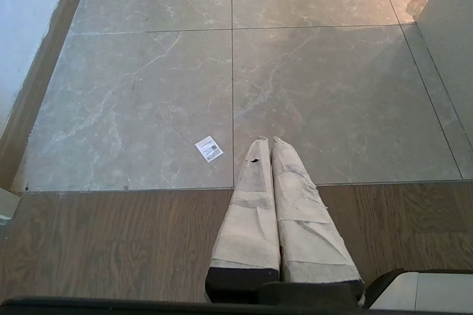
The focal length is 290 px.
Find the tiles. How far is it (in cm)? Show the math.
Pixel: (146, 109)
Opposite edges: (39, 112), (231, 109)
Size in pixels = √((231 − 39)² + (112 − 109)²) = 192 px
Actual size ≈ 58.2 cm
Distance from the camera = focal length × actual size / size in pixels = 290 × 58.2 / 192 = 87.9 cm
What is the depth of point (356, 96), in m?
0.88
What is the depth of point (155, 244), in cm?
68.3
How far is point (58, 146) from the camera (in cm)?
80.4
